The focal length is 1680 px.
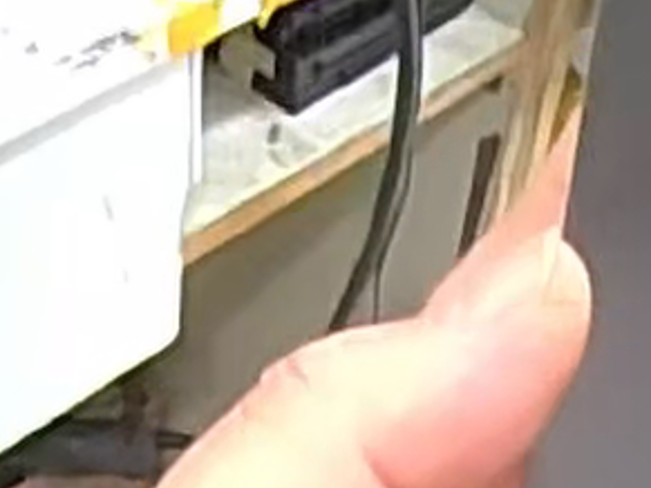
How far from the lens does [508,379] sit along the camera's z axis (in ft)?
0.564

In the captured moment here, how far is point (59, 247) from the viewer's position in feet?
1.991

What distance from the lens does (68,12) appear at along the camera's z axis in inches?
21.72

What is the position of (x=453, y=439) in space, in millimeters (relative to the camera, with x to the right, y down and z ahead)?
(13, 20, 170)

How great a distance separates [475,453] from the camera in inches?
6.74

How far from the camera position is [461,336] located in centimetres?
17.1

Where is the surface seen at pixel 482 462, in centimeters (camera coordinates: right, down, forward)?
(1.6, 2.2, 17.2)

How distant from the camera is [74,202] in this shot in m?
0.604

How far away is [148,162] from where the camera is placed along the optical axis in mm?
620

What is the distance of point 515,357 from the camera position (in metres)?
0.172

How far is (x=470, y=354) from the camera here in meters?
0.171
